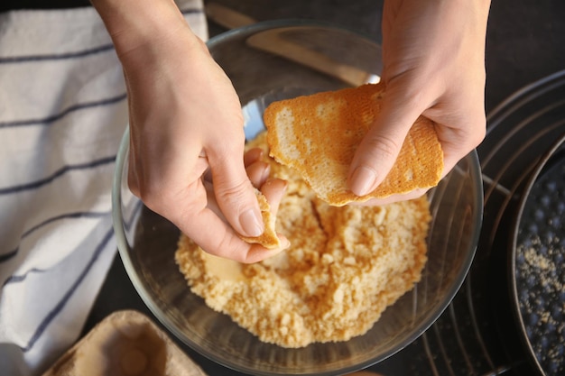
In the real world, how long is the golden brown crust?
Answer:
110 millimetres.
is the golden brown crust over 34 millimetres wide
True or false?
Answer:
True.
What depth does the camera see the golden brown crust at?
Answer:
517 millimetres.
